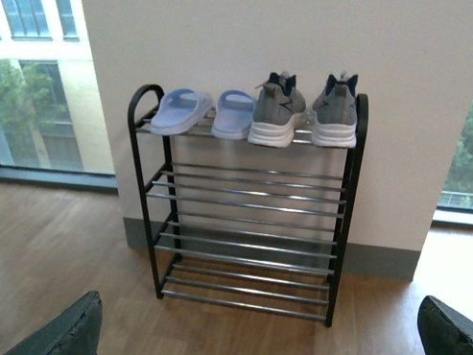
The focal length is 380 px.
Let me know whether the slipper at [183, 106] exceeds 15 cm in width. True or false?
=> False
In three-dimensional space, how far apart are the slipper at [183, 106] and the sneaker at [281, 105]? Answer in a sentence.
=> The vector from the slipper at [183, 106] to the sneaker at [281, 105] has a length of 23.7 cm.
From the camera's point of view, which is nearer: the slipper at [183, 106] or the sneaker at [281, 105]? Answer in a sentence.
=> Looking at the slipper at [183, 106] and the sneaker at [281, 105], the camera sits closer to the sneaker.
